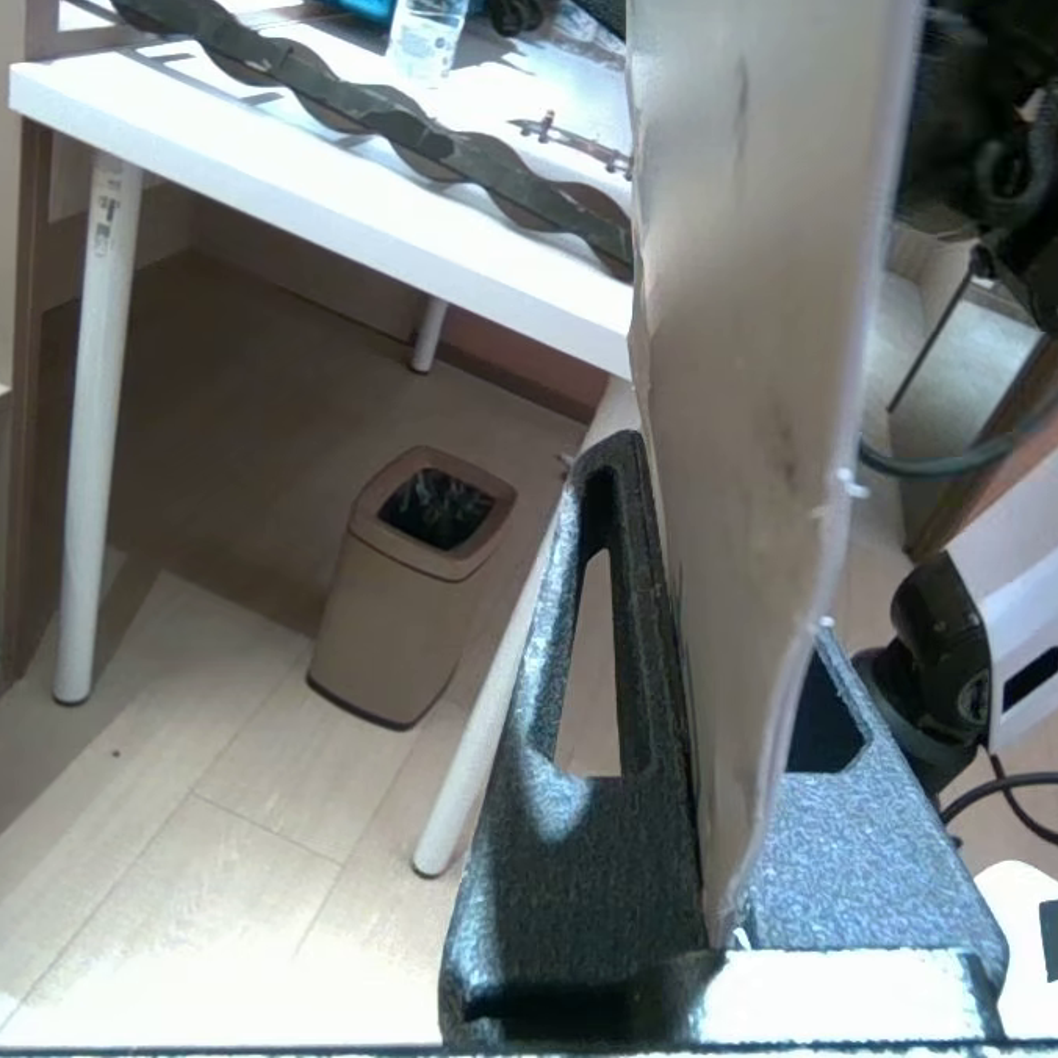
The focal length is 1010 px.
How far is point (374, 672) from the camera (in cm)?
125.9
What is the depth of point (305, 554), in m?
1.500
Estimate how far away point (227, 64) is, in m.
0.825
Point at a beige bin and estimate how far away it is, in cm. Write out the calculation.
Pixel: (406, 586)
Endpoints: (360, 714), (450, 455)
Size in the image = √((450 − 360)² + (714 − 455)²) = 274 px
Actual size ≈ 35.0 cm
Depth = focal length × actual size / size in the image = 1010 × 35.0 / 274 = 129.0 cm
